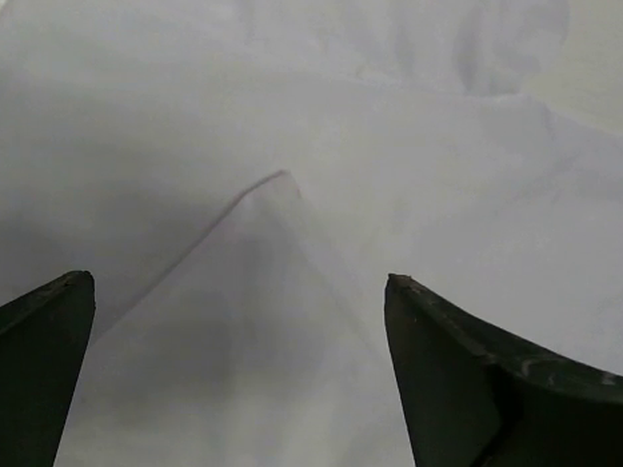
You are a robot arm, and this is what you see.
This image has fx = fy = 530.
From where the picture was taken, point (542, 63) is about 24.1 centimeters away.
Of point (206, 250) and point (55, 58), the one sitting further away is point (206, 250).
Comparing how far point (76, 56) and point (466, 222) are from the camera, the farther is point (466, 222).
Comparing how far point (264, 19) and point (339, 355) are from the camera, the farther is point (339, 355).
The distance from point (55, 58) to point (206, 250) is 8.9 centimeters.
